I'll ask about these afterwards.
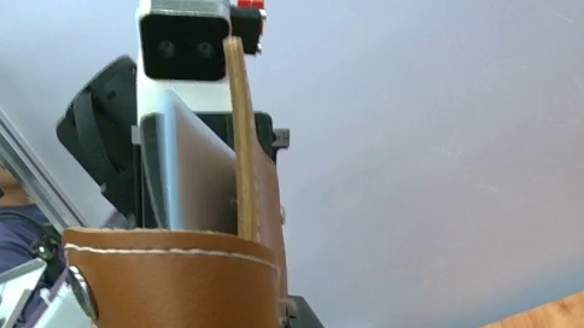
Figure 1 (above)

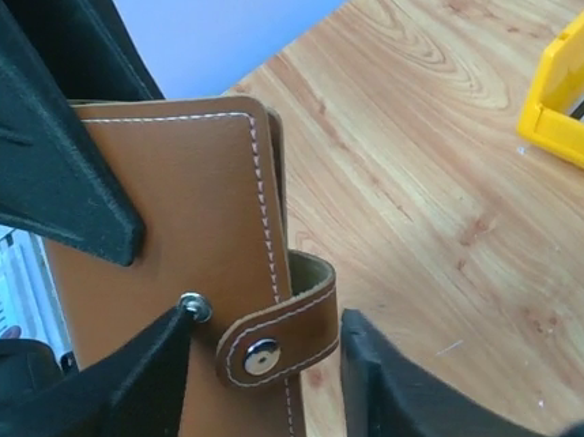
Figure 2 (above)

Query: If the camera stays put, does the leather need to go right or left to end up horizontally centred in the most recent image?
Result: right
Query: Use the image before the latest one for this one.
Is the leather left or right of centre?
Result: left
